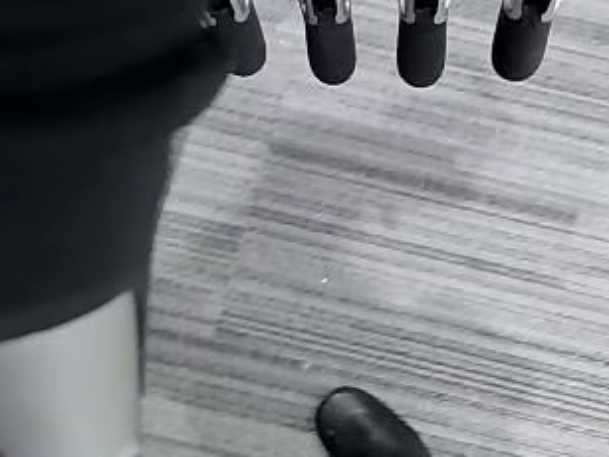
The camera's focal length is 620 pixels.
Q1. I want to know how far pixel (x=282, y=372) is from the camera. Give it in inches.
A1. 24.9

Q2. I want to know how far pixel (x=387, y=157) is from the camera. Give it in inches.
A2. 25.8

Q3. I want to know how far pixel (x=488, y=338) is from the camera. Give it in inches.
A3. 24.6

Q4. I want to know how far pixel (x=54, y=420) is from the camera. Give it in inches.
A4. 2.6

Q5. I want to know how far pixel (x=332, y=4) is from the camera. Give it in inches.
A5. 6.5

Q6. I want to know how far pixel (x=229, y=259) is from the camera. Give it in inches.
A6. 25.5

